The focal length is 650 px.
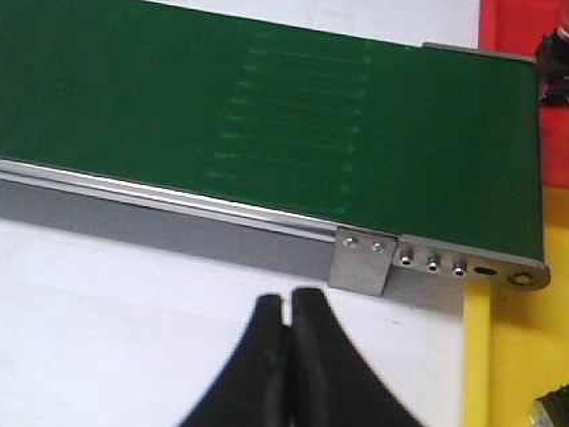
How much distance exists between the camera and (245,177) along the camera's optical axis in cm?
36.9

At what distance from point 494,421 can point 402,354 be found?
0.06 m

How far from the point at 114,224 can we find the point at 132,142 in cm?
7.6

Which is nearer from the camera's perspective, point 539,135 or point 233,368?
point 233,368

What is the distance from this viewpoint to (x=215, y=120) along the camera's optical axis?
1.281 feet

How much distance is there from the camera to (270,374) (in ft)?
0.28

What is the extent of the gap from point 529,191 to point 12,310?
311 millimetres

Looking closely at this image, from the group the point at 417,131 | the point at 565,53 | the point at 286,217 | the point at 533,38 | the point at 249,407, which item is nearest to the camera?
the point at 249,407

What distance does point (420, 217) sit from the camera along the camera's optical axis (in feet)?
1.18

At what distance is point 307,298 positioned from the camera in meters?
0.11

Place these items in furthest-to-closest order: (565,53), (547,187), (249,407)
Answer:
(565,53)
(547,187)
(249,407)

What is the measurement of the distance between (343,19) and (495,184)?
9.39 inches

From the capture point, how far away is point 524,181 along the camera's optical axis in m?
0.37

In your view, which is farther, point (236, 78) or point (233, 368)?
point (236, 78)

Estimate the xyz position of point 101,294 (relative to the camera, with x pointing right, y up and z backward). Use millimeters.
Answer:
(-112, -49, -406)

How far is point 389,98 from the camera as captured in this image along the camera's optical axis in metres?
0.40

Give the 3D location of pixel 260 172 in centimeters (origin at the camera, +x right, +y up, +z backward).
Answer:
(-1.4, 2.3, -37.1)

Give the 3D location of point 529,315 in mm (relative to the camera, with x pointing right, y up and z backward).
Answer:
(149, -61, -404)

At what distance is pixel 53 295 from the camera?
0.41m

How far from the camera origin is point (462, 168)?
37.7 cm

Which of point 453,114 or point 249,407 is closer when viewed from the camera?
point 249,407

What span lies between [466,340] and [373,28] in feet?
0.93

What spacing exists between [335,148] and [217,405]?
1.021 ft
